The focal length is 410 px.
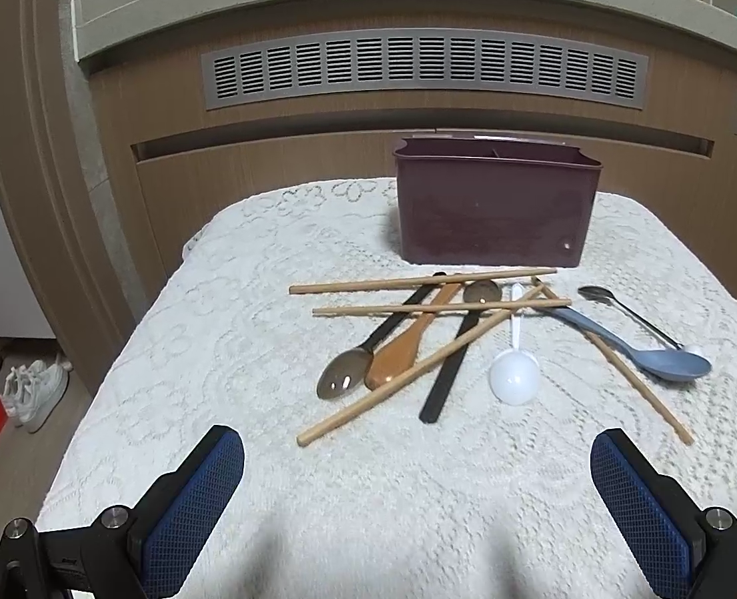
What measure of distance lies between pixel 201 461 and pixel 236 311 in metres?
0.27

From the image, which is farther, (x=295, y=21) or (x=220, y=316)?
(x=295, y=21)

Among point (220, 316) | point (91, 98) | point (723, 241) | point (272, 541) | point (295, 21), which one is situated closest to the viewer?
point (272, 541)

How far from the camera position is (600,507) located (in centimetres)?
17.5

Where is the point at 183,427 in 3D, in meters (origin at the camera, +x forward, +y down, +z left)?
(0.246, 0.084, 0.126)

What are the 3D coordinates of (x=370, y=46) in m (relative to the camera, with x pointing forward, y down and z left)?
(0.435, -0.310, 0.005)

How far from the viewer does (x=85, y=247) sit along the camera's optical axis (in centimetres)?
49.1

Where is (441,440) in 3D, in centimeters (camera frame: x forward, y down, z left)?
(22.8, 8.3, -4.1)

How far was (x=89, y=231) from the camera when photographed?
500mm

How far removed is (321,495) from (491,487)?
93 millimetres

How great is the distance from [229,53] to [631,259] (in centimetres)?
54.7

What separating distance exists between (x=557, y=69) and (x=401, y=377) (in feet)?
1.44

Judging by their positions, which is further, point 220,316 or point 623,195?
point 623,195

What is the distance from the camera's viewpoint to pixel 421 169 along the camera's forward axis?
337 mm

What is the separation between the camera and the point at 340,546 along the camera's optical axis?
179 millimetres

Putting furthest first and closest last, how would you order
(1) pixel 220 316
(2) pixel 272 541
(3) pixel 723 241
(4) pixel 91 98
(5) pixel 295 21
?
(3) pixel 723 241, (4) pixel 91 98, (5) pixel 295 21, (1) pixel 220 316, (2) pixel 272 541

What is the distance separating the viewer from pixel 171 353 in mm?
308

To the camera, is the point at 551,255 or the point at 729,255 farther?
the point at 729,255

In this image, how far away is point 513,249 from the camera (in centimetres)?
36.7

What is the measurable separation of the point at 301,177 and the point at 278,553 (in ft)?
1.55

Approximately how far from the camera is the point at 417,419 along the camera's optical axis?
0.24 m

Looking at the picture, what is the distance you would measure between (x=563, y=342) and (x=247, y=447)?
236mm

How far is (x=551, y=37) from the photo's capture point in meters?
0.40
